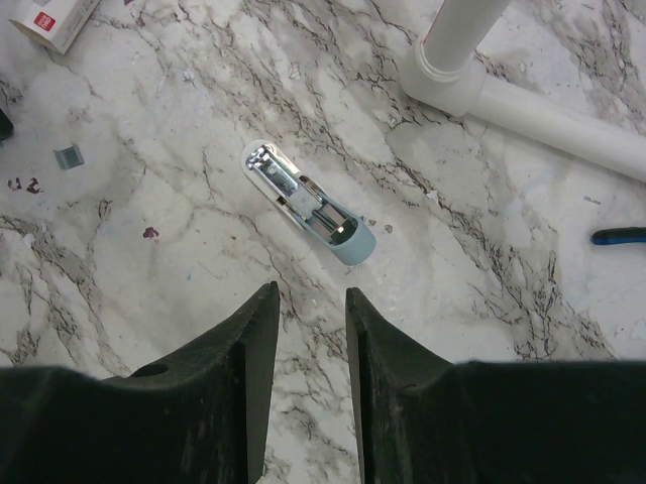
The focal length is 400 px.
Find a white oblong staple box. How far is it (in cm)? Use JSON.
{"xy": [52, 22], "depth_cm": 23.0}
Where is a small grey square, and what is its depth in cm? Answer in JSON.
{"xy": [71, 158], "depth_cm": 24.9}
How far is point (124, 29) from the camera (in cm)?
25.3
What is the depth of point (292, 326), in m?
0.261
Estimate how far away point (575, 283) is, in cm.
27.4
